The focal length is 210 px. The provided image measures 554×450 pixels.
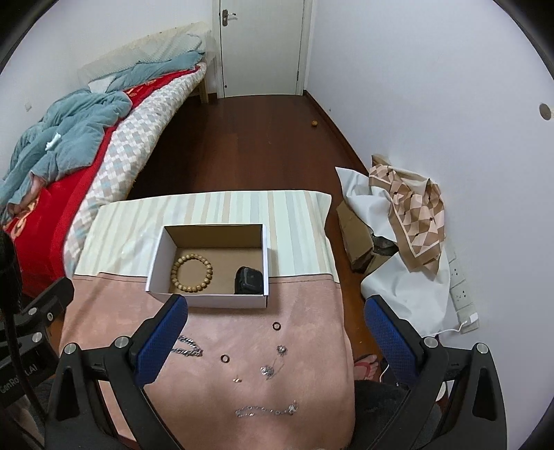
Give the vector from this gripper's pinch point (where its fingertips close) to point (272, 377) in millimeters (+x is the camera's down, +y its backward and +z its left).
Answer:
(177, -141, 6)

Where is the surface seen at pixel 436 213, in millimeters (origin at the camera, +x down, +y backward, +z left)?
(-78, -599, -574)

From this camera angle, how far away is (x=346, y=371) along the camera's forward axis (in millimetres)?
278

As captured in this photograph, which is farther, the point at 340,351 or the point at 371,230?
the point at 371,230

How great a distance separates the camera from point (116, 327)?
0.284 metres

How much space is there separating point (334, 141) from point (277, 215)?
1.283 metres

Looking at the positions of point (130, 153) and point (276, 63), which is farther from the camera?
point (276, 63)

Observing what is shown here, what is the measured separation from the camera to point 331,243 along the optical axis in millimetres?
940

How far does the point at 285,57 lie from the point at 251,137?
3.794 ft

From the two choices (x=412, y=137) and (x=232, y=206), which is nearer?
(x=232, y=206)

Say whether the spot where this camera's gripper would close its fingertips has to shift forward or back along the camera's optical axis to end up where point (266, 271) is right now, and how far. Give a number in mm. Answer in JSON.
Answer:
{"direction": "forward", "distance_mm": 163}

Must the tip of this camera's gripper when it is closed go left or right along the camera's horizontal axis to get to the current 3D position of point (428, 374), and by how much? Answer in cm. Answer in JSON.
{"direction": "right", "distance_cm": 5.1}

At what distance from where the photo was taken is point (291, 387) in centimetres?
26.2

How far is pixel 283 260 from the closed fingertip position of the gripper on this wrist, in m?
0.257

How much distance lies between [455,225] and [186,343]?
83.6cm

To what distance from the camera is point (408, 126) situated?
0.695 m

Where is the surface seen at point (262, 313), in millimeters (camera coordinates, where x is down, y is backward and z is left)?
(127, -328, 21)

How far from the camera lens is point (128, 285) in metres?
0.334

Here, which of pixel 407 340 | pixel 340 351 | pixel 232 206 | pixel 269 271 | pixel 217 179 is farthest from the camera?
pixel 217 179

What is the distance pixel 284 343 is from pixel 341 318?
10.6 centimetres

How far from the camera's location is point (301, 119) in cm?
163.8

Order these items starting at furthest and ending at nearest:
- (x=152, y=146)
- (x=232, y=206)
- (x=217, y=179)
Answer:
(x=217, y=179) > (x=152, y=146) > (x=232, y=206)

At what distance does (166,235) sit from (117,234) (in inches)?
7.32

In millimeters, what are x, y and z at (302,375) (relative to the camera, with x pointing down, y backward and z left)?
(214, -273, -41)

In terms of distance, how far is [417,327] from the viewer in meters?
0.530

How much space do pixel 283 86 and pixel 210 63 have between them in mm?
822

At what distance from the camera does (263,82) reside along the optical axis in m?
1.851
